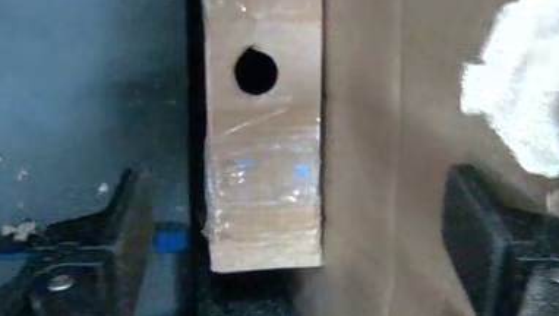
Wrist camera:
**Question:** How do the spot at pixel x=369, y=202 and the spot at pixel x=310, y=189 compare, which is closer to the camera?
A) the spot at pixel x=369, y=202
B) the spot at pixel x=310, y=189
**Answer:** A

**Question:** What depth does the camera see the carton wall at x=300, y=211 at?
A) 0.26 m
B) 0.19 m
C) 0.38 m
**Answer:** A

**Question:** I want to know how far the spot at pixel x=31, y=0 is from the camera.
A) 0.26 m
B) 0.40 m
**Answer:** A

